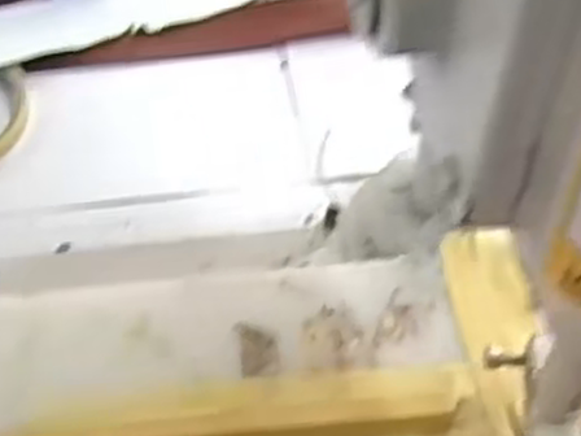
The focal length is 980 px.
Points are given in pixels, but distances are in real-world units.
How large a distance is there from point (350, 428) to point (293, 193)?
166mm

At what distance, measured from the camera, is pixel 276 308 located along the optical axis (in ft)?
1.358

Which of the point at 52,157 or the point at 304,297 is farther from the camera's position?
the point at 52,157

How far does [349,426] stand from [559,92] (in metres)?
0.209

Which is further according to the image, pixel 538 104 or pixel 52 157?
pixel 52 157

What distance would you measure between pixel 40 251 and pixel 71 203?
0.034 m

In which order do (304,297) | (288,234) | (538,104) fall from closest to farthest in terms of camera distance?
(538,104) < (304,297) < (288,234)

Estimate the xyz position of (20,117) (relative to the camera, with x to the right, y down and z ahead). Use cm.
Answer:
(-15.4, -5.7, 54.5)

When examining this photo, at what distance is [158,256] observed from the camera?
49.6 centimetres

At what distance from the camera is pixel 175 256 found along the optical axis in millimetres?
497

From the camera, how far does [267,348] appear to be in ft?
1.320

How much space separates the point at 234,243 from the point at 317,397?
0.435 ft

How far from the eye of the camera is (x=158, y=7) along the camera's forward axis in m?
0.580

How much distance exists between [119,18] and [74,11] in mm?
32

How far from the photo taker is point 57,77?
0.556m

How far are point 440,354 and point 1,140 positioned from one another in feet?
0.902

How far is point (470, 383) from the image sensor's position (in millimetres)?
395

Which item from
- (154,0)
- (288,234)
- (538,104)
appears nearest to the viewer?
(538,104)

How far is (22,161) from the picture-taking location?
0.528 metres

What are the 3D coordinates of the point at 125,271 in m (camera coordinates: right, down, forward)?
(-0.083, 0.027, 0.489)

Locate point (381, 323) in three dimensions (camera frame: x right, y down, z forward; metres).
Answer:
(0.037, 0.043, 0.410)

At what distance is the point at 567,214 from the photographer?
228 mm

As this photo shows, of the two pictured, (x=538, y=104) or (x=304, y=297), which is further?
(x=304, y=297)
